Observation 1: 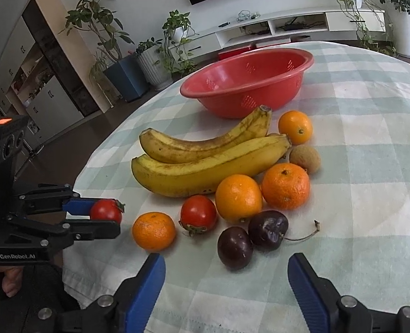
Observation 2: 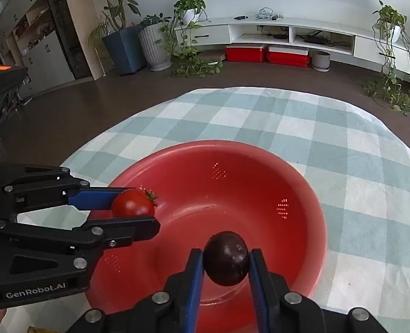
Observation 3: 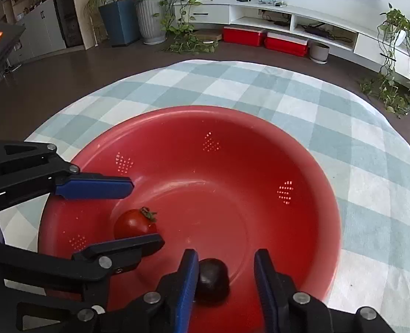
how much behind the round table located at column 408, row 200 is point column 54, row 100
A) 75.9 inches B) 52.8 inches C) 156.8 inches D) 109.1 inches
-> B)
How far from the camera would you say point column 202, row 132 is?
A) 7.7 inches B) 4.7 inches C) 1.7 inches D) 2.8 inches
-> A)
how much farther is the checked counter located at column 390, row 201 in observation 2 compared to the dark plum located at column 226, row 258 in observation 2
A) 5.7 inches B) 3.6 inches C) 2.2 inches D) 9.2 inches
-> B)
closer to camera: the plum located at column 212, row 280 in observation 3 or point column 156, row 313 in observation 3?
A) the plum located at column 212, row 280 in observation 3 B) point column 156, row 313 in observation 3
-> B)
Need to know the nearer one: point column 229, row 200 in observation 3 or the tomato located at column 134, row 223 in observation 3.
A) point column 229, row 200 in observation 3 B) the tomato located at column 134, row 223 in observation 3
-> B)
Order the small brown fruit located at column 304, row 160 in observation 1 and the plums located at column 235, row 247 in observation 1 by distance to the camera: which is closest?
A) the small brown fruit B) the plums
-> B)
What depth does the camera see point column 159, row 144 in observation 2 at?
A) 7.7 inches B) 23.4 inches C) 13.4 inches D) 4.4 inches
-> C)
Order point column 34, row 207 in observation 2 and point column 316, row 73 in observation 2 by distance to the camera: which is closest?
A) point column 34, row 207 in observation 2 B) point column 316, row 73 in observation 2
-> A)
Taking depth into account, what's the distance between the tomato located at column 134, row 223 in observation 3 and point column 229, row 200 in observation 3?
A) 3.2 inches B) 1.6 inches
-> A)
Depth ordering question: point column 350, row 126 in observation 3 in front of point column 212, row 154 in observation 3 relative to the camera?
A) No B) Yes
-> A)
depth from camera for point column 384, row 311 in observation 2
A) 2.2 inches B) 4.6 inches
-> B)
